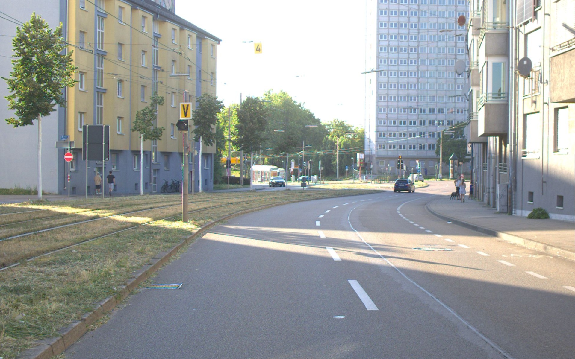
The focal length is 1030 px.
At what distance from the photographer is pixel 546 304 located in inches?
456

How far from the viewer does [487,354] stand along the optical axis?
836 centimetres

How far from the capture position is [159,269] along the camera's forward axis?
13966 millimetres

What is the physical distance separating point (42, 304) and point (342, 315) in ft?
9.96

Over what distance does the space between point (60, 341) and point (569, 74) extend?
21273mm

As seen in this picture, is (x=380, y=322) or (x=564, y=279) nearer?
(x=380, y=322)

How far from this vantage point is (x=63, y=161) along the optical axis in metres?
68.8

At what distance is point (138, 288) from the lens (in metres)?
12.0

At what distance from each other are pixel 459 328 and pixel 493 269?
6.13m

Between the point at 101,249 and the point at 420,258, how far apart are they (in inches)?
209

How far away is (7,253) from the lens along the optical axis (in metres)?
16.4

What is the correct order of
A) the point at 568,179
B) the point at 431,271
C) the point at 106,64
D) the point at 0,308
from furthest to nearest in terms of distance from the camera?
the point at 106,64 > the point at 568,179 > the point at 431,271 > the point at 0,308

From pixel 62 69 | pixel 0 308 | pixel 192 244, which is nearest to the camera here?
pixel 0 308

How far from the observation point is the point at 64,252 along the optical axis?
53.2 feet

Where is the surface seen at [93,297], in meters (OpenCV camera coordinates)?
(-1.98, 1.24, 10.58)

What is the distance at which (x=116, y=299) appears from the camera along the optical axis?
10.6 metres

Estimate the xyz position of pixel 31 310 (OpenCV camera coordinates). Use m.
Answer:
(-2.40, 1.27, 9.70)

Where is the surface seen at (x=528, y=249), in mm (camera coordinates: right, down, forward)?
(4714, 1416, 19953)

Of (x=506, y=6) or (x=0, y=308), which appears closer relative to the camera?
(x=0, y=308)

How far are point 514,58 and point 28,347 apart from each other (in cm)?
3393

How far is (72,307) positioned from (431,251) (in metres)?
9.99

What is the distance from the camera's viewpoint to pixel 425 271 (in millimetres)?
14971

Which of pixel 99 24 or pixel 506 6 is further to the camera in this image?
pixel 99 24
